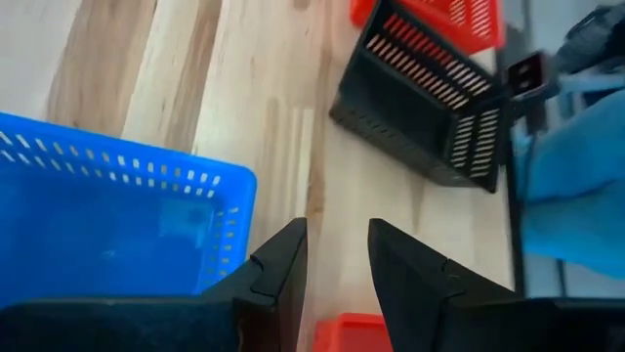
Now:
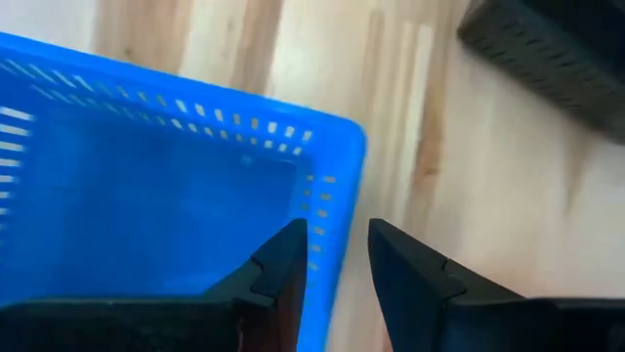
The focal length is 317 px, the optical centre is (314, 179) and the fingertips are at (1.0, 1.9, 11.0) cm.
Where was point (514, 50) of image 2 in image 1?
[361, 126]
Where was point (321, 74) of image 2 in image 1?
[234, 141]
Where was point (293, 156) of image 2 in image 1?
[207, 198]
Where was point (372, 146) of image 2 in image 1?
[274, 191]
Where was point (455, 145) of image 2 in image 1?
[333, 190]
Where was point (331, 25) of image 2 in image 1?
[240, 108]
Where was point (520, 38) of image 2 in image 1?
[362, 120]
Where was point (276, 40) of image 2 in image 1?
[199, 118]
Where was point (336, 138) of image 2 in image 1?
[237, 181]
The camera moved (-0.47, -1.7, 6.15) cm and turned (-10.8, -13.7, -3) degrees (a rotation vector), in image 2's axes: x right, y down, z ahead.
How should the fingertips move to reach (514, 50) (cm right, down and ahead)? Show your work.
In image 1: (361, 126)
Lens distortion: small
Without the rotation = (361, 126) rotated by (10.8, 13.7, 3) degrees = (453, 60)
Shift in x = 453 - 514 = -61 px
Pixels from centre = 453 - 314 = 139 px
Depth = (focal length × move right - pixels from centre × move ahead) / shift = (317 × (-0.47) - 139 × 6.15) / (-61) = (-148.99 - 854.85) / (-61) = -1003.84 / (-61) = 16.5 cm
Right of the camera ≈ 10.6 cm
Down from the camera ≈ -6.7 cm
Offset = (right, down, depth) - fingertips = (10.6, -6.7, 16.5) - (1.0, 1.9, 11.0) = (9.6, -8.6, 5.5) cm
Between the fingers? no
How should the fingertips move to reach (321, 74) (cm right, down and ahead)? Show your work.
In image 1: (234, 141)
Lens distortion: small
Without the rotation = (234, 141) rotated by (10.8, 13.7, 3) degrees = (314, 78)
Shift in x = 314 - 321 = -7 px, too small to triangulate
Depth ≈ 17.5 cm
Right of the camera = (x - centre x) × depth / focal length = (321 - 314) × 17.5 / 317 = 0.4 cm
Down from the camera = (y - centre y) × depth / focal length = (74 - 179) × 17.5 / 317 = -5.8 cm
Offset = (right, down, depth) - fingertips = (0.4, -5.8, 17.5) - (1.0, 1.9, 11.0) = (-0.6, -7.7, 6.5) cm
Between the fingers? no
